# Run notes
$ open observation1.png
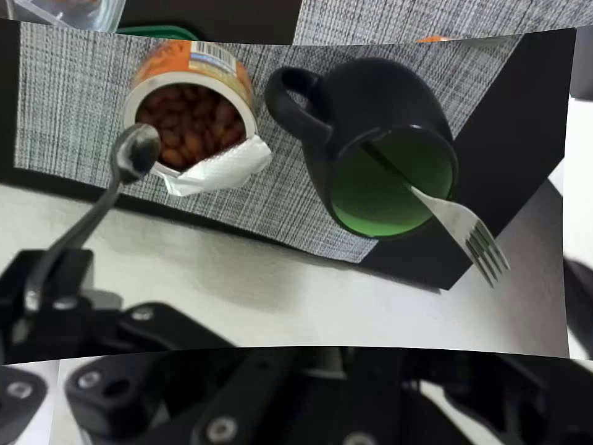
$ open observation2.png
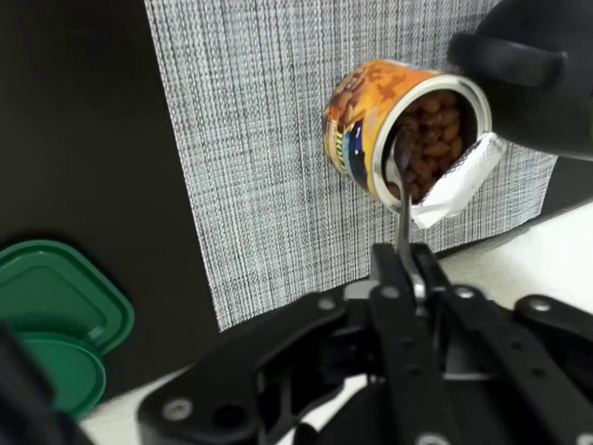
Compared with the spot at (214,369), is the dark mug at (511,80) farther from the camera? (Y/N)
Y
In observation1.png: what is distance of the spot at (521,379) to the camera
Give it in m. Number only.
0.085
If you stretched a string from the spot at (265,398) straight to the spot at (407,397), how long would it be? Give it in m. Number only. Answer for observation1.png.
0.030
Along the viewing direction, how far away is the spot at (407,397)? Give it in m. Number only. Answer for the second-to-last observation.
0.079
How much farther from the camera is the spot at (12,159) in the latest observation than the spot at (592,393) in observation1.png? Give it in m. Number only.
0.148
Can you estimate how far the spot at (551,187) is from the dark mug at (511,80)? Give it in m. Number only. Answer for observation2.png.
0.224
